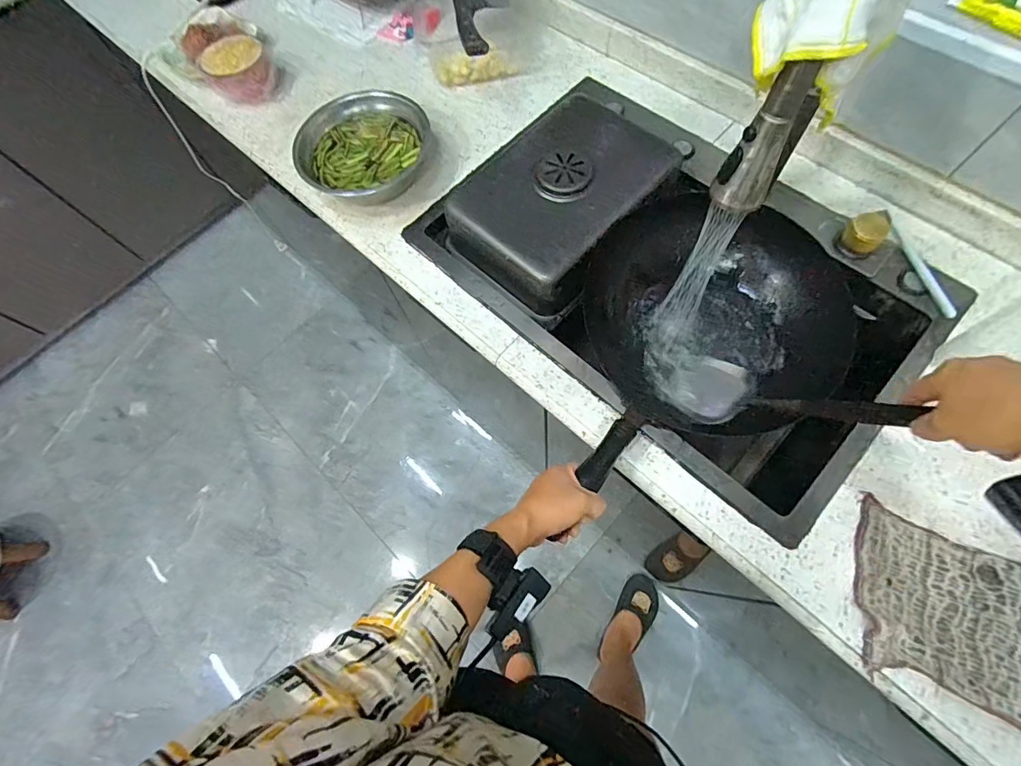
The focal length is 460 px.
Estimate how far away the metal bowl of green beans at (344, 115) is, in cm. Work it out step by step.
Edge pixels: (293, 141), (432, 141)
Actual size ≈ 23.1 cm
Size in the image = 432 − 293 = 139 px
Distance = focal length × actual size ÷ size in the image = 460 × 23.1 ÷ 139 = 76.4 cm
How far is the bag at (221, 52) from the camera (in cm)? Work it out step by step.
Edge pixels: (187, 19), (279, 94)
Actual size ≈ 23.5 cm
Size in the image = √((279 − 187)² + (94 − 19)²) = 119 px
Distance = focal length × actual size ÷ size in the image = 460 × 23.5 ÷ 119 = 90.8 cm
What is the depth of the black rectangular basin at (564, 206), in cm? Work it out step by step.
Edge pixels: (620, 114), (488, 277)
Actual size ≈ 31.2 cm
Size in the image = √((620 − 488)² + (277 − 114)²) = 210 px
Distance = focal length × actual size ÷ size in the image = 460 × 31.2 ÷ 210 = 68.3 cm
